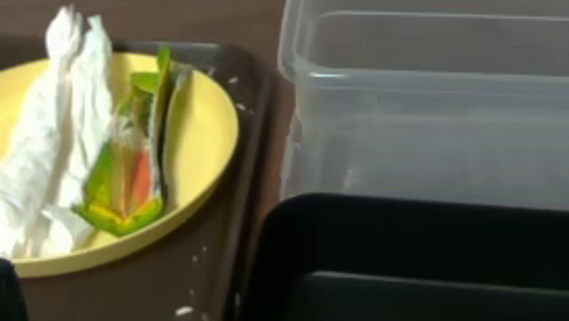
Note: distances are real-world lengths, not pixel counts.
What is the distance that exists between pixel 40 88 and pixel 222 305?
19.2 centimetres

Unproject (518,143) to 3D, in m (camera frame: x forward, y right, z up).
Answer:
(0.288, 0.103, 0.007)

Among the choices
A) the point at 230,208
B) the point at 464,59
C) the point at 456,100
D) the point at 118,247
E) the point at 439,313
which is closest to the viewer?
the point at 456,100

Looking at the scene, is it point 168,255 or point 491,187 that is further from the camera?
point 168,255

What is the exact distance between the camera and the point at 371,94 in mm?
278

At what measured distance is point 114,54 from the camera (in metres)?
0.44

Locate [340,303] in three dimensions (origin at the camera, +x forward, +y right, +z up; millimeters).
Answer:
(307, 26, -63)

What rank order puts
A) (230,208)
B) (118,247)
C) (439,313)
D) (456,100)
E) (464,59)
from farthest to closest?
1. (464,59)
2. (230,208)
3. (118,247)
4. (439,313)
5. (456,100)

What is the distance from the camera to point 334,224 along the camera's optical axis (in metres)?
0.31

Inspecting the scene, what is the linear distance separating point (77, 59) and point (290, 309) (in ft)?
0.71

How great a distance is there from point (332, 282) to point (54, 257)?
12.4 centimetres

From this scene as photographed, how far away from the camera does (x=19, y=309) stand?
0.349 feet

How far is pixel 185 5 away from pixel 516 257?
14.48 inches

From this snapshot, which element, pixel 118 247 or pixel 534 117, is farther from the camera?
pixel 118 247

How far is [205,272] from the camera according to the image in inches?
12.79

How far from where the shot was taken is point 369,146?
0.30m

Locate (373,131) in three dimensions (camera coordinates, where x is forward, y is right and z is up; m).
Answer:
(0.292, 0.039, 0.013)

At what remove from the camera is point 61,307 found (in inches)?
12.29

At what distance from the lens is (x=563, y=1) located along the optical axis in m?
0.37

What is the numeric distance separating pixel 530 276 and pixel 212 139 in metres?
0.18

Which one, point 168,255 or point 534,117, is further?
point 168,255

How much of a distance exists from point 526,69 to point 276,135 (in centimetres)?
15.7

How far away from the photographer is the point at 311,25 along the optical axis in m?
0.34
